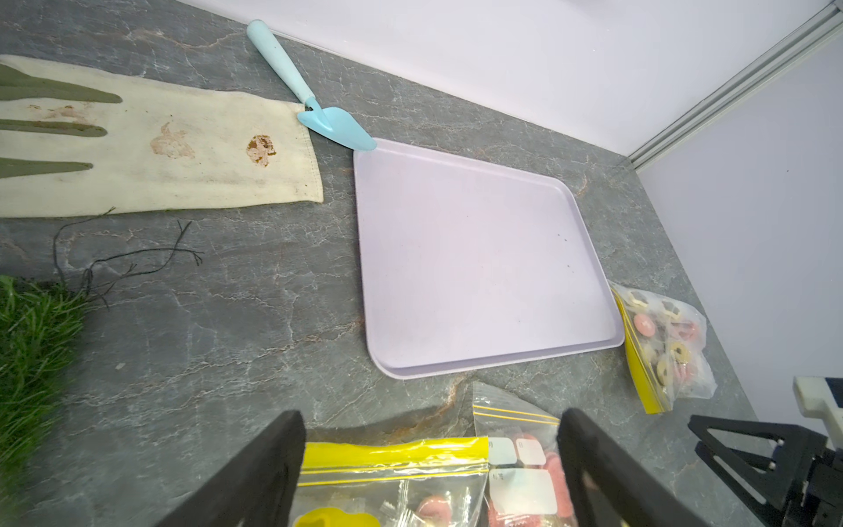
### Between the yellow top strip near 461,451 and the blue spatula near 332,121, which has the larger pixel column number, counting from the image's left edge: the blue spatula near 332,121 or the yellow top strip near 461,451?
the yellow top strip

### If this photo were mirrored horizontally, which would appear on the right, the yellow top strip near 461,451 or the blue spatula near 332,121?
the blue spatula

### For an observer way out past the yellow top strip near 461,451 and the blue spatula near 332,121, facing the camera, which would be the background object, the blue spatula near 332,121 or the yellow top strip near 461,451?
the yellow top strip

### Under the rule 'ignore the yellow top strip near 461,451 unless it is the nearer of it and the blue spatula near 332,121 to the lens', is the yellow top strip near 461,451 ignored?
no

